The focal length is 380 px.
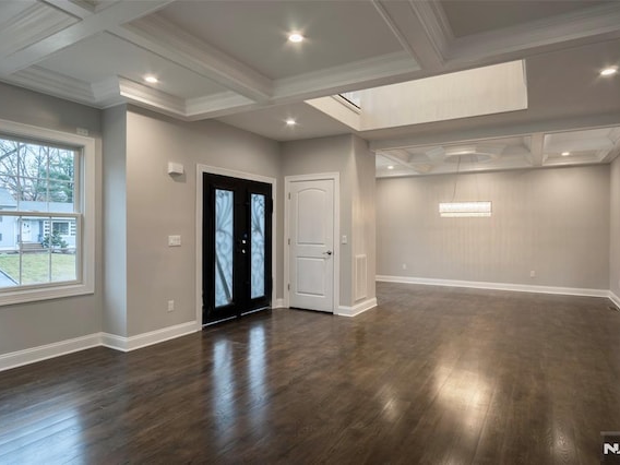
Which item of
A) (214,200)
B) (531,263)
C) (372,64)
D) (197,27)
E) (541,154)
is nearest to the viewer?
(197,27)

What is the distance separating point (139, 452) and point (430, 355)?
111 inches

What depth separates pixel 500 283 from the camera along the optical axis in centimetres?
826

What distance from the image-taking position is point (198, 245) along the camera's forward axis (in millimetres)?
4997

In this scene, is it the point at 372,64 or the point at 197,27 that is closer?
the point at 197,27

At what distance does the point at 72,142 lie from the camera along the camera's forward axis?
165 inches

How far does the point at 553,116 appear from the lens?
4.72 metres

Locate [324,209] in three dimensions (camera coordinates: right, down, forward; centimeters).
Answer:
(24, -37, 607)

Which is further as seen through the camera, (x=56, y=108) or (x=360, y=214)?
(x=360, y=214)

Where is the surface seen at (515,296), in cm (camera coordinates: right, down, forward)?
(404, 125, 739)

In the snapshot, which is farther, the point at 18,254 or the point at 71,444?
the point at 18,254

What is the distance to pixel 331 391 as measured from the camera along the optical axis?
311 cm

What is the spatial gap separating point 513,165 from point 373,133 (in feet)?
12.3

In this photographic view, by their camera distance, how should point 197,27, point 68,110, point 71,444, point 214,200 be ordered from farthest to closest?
point 214,200 > point 68,110 > point 197,27 > point 71,444

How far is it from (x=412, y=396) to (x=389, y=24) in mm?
2746

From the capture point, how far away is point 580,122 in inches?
186

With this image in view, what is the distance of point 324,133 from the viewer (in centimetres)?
584

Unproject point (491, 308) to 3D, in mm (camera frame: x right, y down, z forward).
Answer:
(3026, 1264, 6285)

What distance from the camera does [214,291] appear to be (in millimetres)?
5266

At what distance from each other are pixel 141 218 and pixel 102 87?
1412 millimetres

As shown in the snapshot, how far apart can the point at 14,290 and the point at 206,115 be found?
2.66 metres

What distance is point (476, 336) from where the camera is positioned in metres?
4.65

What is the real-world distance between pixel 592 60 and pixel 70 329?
222 inches
